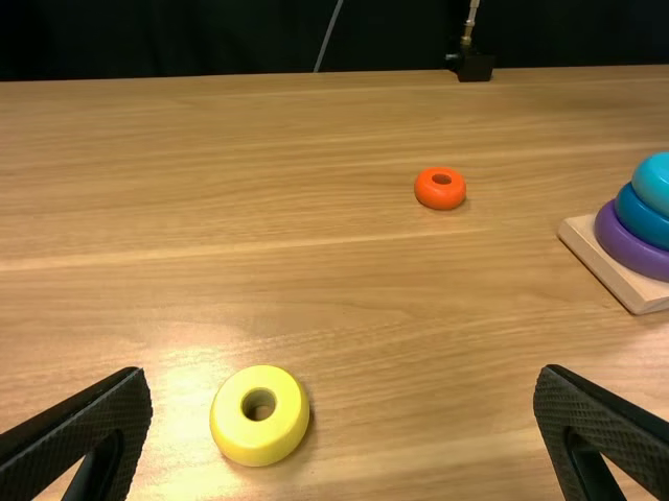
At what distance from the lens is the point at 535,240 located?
0.320m

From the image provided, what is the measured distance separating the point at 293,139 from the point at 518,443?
13.35 inches

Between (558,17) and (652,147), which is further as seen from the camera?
(558,17)

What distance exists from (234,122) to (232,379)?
329mm

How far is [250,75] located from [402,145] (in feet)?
0.859

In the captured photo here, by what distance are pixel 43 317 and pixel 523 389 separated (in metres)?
0.292

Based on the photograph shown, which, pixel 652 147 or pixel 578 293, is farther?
pixel 652 147

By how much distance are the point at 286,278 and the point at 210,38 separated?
0.528 meters

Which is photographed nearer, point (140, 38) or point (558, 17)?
point (140, 38)

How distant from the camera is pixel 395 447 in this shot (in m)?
0.202

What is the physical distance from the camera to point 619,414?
0.064m

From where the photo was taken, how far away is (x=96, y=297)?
267 millimetres

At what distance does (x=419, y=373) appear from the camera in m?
0.233

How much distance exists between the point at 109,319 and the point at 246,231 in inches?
4.48

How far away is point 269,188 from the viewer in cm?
36.4

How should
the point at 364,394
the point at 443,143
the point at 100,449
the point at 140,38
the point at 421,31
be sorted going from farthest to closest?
the point at 421,31, the point at 140,38, the point at 443,143, the point at 364,394, the point at 100,449

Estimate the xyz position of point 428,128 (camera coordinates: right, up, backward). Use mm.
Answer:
(100, 133, -454)

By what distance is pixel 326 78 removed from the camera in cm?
55.3

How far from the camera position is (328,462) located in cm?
19.6

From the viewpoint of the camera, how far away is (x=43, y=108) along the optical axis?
470 mm

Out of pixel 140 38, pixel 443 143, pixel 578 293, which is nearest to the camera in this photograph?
pixel 578 293

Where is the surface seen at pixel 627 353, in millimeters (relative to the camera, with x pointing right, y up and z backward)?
(176, -64, -245)

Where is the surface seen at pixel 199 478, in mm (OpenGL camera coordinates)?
(-65, -108, -190)
